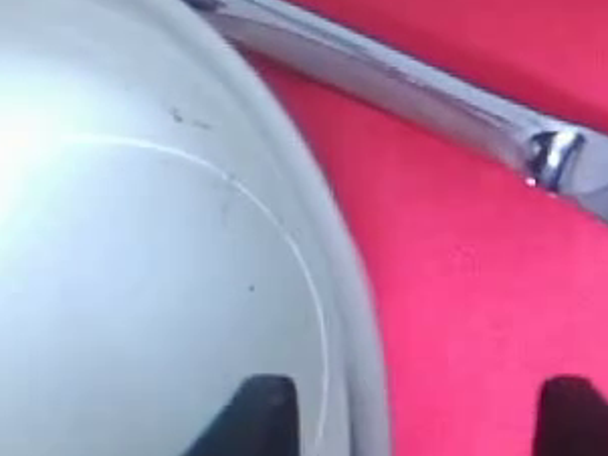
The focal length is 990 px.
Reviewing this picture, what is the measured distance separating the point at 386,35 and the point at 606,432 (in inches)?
3.14

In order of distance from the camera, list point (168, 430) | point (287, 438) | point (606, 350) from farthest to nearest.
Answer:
1. point (168, 430)
2. point (606, 350)
3. point (287, 438)

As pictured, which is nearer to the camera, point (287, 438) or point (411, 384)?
point (287, 438)

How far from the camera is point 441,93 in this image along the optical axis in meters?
0.152

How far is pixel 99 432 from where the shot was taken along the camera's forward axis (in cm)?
17.6

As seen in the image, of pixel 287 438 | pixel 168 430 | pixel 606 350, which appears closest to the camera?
pixel 287 438

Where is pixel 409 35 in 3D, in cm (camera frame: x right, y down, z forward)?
(1.7, -3.1, 15.6)

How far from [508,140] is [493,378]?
0.037 meters

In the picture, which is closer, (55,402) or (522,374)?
(522,374)

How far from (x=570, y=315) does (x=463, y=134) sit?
1.26 inches

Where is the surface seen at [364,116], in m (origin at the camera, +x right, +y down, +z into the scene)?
(0.010, -0.018, 0.160)

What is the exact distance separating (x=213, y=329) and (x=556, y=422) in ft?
0.251

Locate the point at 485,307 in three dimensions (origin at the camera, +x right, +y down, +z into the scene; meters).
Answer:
(0.028, 0.012, 0.153)

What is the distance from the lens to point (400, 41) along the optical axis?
157 millimetres

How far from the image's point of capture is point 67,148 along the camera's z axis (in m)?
0.172

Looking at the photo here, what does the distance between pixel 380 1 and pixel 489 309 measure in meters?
0.052

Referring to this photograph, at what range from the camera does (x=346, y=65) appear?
0.523ft

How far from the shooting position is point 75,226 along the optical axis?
17.5 centimetres

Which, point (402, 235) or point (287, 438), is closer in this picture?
point (287, 438)

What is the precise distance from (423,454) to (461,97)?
0.057 metres

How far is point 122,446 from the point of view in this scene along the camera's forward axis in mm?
175

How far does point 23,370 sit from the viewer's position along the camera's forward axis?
0.597 ft

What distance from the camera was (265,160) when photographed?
0.482 ft
